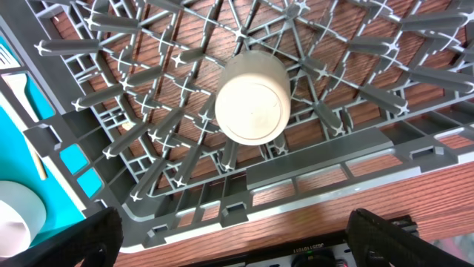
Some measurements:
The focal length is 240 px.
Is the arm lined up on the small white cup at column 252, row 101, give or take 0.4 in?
No.

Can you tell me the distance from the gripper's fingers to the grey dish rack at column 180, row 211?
8.4 in.

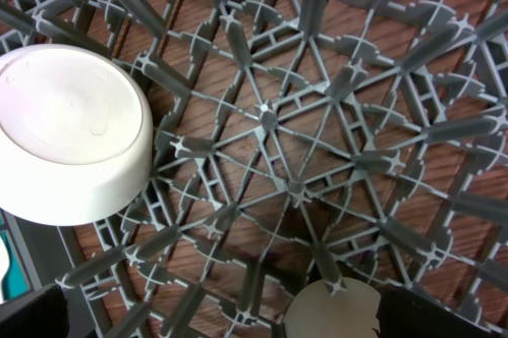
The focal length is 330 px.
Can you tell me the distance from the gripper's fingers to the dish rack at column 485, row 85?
9.9 in.

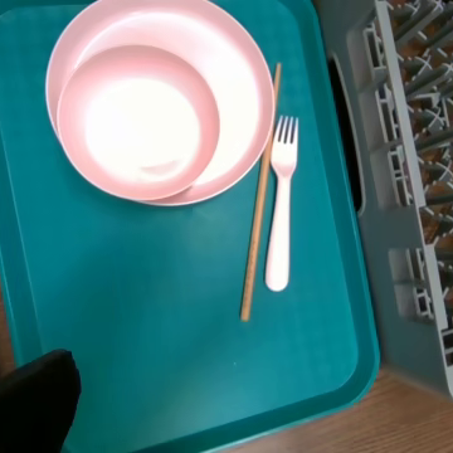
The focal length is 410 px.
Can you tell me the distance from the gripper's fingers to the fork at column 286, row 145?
12.1 in.

